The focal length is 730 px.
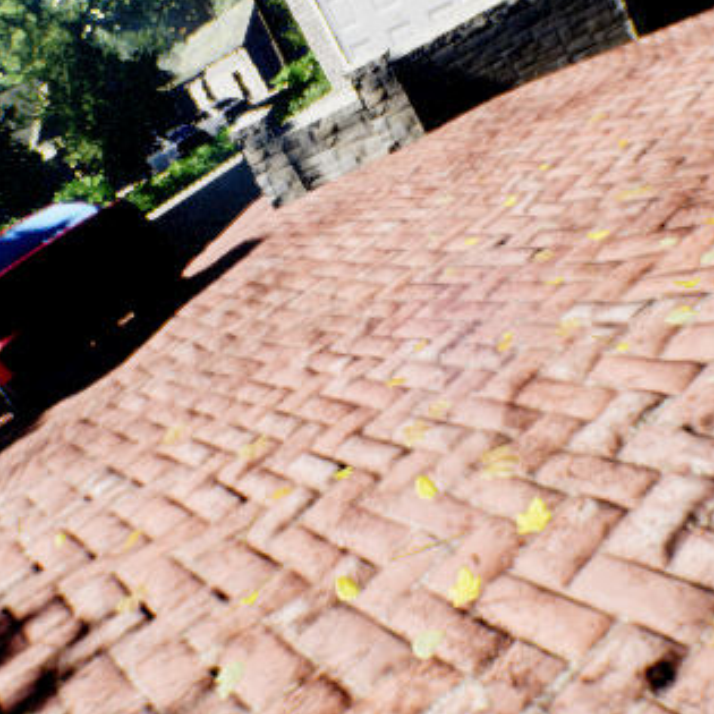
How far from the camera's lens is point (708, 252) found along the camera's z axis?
9.32ft

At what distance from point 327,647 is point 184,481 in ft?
4.84

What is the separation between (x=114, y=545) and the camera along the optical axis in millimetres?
3343

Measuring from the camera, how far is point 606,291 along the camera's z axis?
295cm

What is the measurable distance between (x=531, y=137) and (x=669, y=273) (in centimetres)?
250

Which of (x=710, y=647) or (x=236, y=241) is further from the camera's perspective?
(x=236, y=241)

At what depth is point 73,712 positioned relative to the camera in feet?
8.44

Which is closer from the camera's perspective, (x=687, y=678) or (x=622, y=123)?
(x=687, y=678)

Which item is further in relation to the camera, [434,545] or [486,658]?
[434,545]

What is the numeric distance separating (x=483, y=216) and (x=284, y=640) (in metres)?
2.74

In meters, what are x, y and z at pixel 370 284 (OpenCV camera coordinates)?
(0.08, -0.45, 4.30)

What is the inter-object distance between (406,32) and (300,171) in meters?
5.67

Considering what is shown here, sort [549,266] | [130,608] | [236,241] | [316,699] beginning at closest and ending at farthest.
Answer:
[316,699] → [130,608] → [549,266] → [236,241]

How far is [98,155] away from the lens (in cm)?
1725

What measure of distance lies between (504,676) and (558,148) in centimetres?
357

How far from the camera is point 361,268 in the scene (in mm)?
4604

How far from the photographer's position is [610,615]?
185 cm

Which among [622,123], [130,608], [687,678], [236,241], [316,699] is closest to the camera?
[687,678]

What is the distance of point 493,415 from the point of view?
269 cm

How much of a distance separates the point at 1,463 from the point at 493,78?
525cm

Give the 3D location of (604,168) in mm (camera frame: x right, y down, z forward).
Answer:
(1387, -1071, 3994)

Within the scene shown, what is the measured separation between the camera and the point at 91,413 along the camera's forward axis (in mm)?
4963

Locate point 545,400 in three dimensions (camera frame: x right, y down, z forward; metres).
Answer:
(0.66, 0.13, 2.61)
